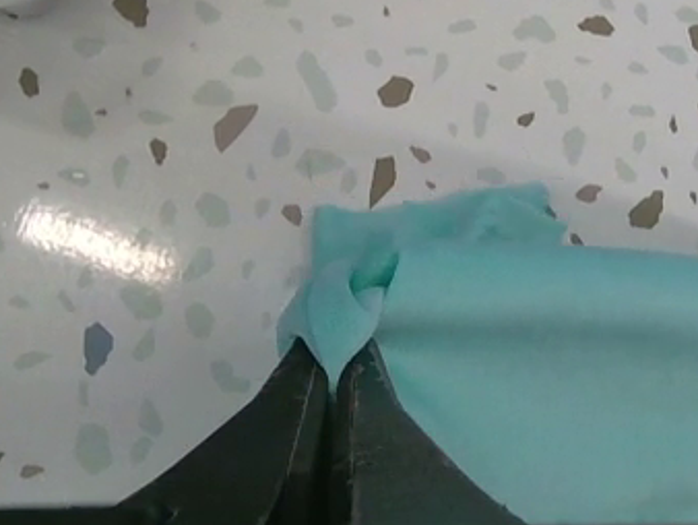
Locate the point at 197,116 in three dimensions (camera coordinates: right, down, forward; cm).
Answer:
(-7.0, -6.8, 37.5)

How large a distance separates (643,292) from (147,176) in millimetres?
225

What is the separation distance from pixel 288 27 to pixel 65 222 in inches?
5.44

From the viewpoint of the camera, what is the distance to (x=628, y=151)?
403 mm

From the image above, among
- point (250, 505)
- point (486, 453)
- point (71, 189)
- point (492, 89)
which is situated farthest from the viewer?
point (492, 89)

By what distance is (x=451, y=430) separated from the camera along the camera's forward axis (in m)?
0.332

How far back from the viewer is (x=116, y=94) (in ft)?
1.217

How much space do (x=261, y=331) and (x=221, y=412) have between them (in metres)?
0.039

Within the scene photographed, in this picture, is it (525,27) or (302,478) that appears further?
(525,27)

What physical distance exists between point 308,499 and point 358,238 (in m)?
0.289

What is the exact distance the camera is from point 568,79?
40.4 centimetres

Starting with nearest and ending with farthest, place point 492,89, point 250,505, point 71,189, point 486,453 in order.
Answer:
1. point 250,505
2. point 486,453
3. point 71,189
4. point 492,89

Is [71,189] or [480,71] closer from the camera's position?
[71,189]

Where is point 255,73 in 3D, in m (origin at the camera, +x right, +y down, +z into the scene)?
(-0.045, -0.090, 0.381)

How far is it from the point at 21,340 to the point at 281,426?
28.3 centimetres

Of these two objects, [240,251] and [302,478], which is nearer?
[302,478]

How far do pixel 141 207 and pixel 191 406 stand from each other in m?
0.091

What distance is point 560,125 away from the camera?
0.400 meters

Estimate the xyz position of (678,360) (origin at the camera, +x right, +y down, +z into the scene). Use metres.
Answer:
(0.145, 0.043, 0.349)

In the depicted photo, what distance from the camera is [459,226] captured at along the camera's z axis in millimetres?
370

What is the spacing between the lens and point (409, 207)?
38.0 cm

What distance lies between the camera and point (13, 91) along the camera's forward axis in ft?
1.196

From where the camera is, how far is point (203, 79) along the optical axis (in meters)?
0.378
